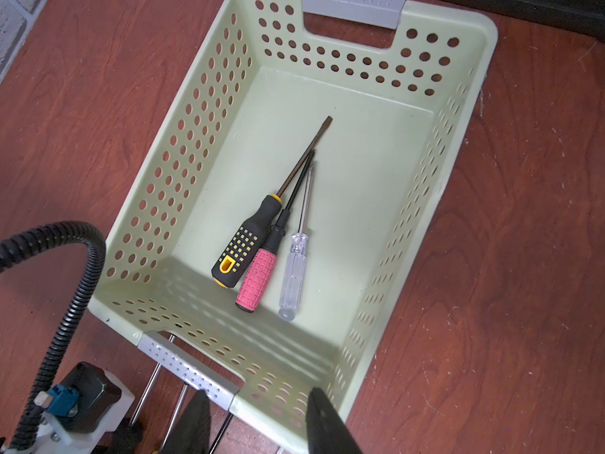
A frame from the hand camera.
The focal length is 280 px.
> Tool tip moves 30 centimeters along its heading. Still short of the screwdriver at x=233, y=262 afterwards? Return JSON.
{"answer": false}
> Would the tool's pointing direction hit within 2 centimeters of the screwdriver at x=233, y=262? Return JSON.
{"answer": false}
